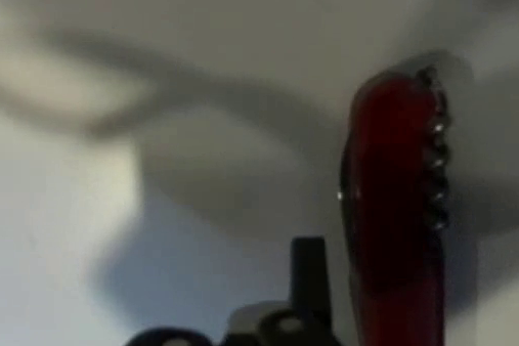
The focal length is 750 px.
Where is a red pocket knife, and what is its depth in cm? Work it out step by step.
Pixel: (394, 158)
Edge pixels: (348, 246), (441, 248)
Size in pixels = sqrt((441 - 348)^2 + (248 - 246)^2) = 93 px
Actual size ≈ 2.2 cm
Depth = focal length * actual size / size in pixels = 750 * 2.2 / 93 = 17.7 cm
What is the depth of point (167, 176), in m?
0.180
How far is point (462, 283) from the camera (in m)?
0.192
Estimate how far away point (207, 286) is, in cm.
18.8
